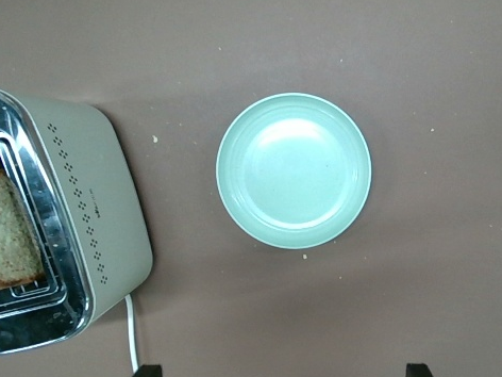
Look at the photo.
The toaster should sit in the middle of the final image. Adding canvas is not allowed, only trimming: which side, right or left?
Right
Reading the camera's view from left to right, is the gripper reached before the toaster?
No
